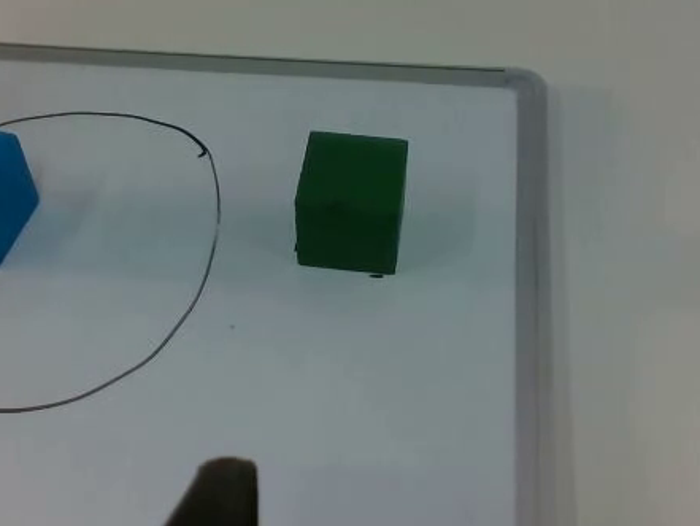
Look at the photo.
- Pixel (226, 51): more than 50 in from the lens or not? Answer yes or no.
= no
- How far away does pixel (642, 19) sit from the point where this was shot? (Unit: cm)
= 62.0
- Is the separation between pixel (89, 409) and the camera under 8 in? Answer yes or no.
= no
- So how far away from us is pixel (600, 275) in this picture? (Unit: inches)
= 19.0
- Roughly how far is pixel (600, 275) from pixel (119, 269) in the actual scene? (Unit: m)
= 0.240
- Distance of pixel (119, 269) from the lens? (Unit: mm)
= 486
